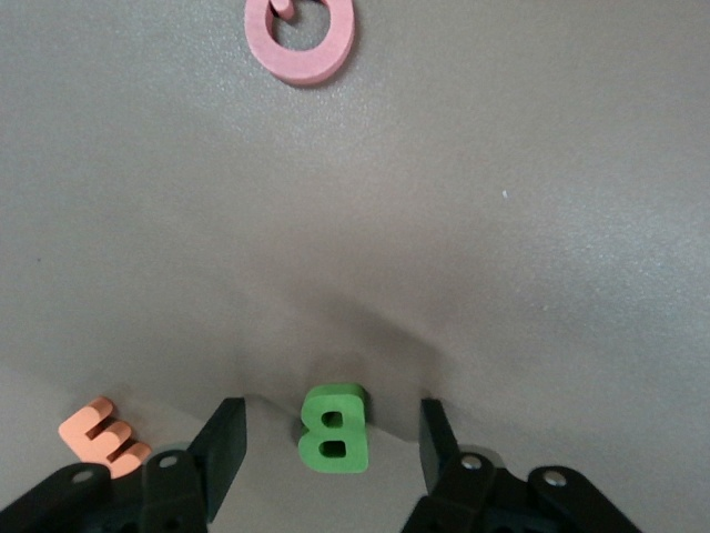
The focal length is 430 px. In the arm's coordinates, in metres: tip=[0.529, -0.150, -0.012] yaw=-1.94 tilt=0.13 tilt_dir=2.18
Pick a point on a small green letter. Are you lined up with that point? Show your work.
Small green letter: pixel (334, 441)
Going straight down, the gripper lands at: (331, 433)
Gap right in the image ≈ 0.002 m
Gap up in the image ≈ 0.001 m
Image right, in the arm's axes = (cos(yaw), sin(yaw)) = (cos(-1.94), sin(-1.94)) = (-0.361, -0.933)
Image up, in the arm's axes = (-sin(yaw), cos(yaw)) = (0.933, -0.361)
Move = gap right × image right + gap up × image up = 0.002 × (-0.361, -0.933) + 0.001 × (0.933, -0.361) = (0.000, -0.002) m
Target = tip + move = (0.529, -0.150) + (0.000, -0.002) = (0.529, -0.152) m
Distance to move = √(0.000² + (-0.002)²) = 0.002 m
Lined up (within 0.02 m)? 0.002 < 0.02, so yes
